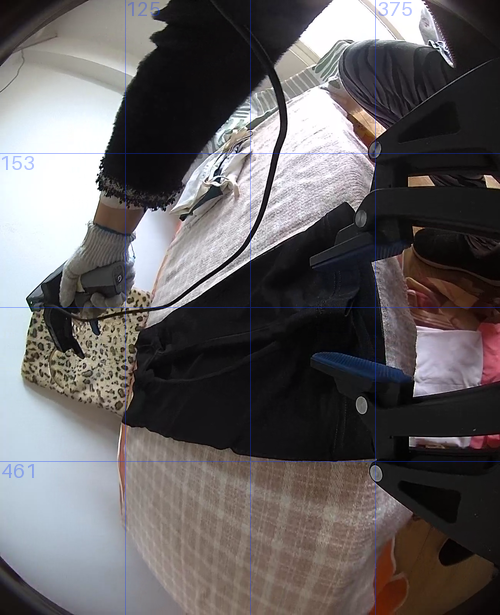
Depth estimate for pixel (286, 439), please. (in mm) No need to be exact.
Approx. 161 millimeters.
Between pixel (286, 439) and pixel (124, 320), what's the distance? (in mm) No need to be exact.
Approx. 596 millimeters.
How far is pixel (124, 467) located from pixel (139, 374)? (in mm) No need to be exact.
Approx. 282 millimeters.
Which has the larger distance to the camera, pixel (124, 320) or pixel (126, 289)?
Pixel (124, 320).
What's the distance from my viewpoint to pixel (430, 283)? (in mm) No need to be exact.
Approx. 419 millimeters.
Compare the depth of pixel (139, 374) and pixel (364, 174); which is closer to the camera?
Pixel (364, 174).
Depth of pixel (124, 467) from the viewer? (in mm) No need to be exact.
Approx. 447 millimeters.
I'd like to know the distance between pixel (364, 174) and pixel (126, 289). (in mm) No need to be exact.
Approx. 325 millimeters.
